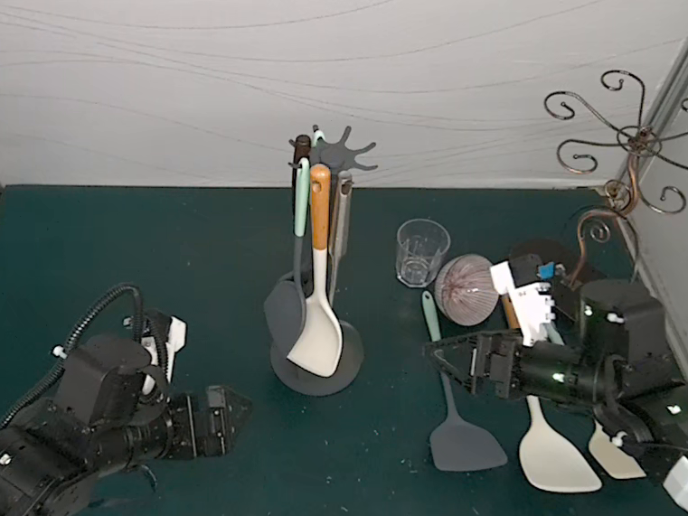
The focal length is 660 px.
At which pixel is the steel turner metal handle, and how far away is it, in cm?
(342, 192), 70.6 cm
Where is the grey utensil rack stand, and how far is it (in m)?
(338, 155), 0.715 m
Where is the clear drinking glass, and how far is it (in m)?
(422, 241), 1.104 m
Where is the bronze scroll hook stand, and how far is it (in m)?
(627, 130), 0.867 m
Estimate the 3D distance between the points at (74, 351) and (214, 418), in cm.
16.3
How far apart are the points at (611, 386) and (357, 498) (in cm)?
39.6
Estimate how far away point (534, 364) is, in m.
0.65
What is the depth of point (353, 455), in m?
0.92
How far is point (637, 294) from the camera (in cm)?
58.8
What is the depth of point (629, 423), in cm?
55.2
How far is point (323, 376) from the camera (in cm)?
90.7
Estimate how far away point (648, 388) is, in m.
0.59
